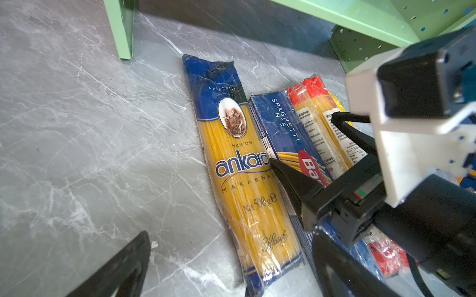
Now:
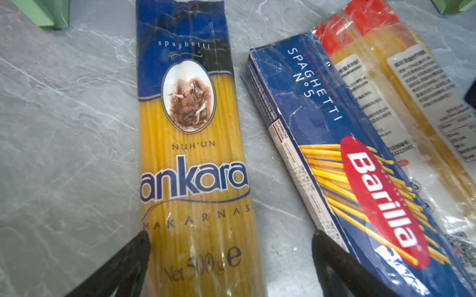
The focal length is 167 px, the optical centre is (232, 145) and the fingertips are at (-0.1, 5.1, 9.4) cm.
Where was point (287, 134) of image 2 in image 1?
[270, 145]
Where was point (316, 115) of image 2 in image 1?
[286, 136]
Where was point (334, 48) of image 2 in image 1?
[296, 102]
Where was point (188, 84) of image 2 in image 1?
[230, 111]
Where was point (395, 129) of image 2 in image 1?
[326, 150]
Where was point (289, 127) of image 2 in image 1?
[272, 141]
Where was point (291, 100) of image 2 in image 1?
[273, 127]
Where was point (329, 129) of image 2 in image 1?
[292, 144]
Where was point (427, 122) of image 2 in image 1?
[341, 148]
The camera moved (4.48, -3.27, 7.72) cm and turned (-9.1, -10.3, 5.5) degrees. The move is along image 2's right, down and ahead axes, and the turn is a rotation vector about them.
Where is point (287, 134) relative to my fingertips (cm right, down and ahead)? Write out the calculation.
Same point in image 1: (270, 145)
Lens distortion: small
Corrected for the turn = (270, 145) rotated by (9.1, 10.3, -5.5) degrees = (303, 112)
Shift in y = 112 - 134 = -22 px
Pixels from centre = 112 - 145 = -33 px
Depth = (focal length * move down - pixels from centre * move ahead) / shift = (167 * (-3.27) - (-33) * 7.72) / (-22) = (-546.09 - (-254.76)) / (-22) = -291.33 / (-22) = 13.2 cm
Right of the camera = (x - centre x) * depth / focal length = (287 - 232) * 13.2 / 167 = 4.3 cm
Down from the camera = (y - centre y) * depth / focal length = (134 - 145) * 13.2 / 167 = -0.9 cm
From the fingertips = (right, down, depth) - fingertips = (4.3, -0.9, 13.2) - (-0.1, 5.1, 9.4) = (4.4, -6.0, 3.8) cm
Would the fingertips close on that exact spot? no
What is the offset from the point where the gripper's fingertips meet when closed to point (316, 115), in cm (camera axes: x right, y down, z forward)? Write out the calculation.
Same point in image 1: (286, 136)
Lens distortion: small, but non-square pixels can throw off triangulation
Depth: about 12.3 cm
Right of the camera = (x - centre x) * depth / focal length = (316 - 232) * 12.3 / 167 = 6.2 cm
Down from the camera = (y - centre y) * depth / focal length = (115 - 145) * 12.3 / 167 = -2.2 cm
From the fingertips = (right, down, depth) - fingertips = (6.2, -2.2, 12.3) - (-0.1, 5.1, 9.4) = (6.3, -7.3, 2.9) cm
Would the fingertips close on that exact spot? no
